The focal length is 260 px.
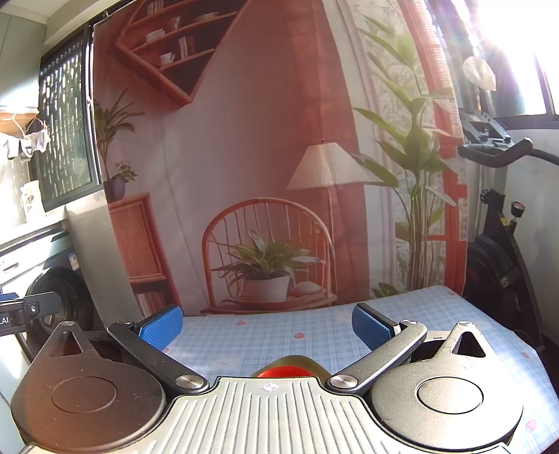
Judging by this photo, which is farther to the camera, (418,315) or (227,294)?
(227,294)

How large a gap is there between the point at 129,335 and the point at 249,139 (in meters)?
0.711

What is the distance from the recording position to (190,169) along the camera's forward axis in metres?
0.748

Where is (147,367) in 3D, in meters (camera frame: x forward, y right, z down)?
(0.060, -0.033, 0.034)

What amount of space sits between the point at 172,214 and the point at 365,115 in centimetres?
66.3

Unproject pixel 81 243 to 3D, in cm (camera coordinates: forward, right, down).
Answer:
(129.2, -112.8, 0.1)

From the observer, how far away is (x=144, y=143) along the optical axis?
73.3 cm

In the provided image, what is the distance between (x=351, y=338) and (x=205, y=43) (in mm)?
930

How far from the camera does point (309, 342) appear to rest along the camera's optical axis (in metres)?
0.580

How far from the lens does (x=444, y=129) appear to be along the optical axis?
62.8cm

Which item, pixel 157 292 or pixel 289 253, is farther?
pixel 157 292

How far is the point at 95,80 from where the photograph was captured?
67.6 centimetres

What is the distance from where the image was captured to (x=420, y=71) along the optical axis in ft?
1.904

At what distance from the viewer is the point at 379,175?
27.64 inches

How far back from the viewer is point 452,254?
0.736m

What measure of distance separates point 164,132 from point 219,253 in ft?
1.395

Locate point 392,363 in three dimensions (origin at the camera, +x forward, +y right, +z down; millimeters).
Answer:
(64, 36, 35)

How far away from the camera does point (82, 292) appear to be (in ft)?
4.090

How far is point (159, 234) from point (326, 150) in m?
0.589

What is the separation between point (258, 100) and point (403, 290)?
769 mm

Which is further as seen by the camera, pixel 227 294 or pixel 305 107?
pixel 227 294
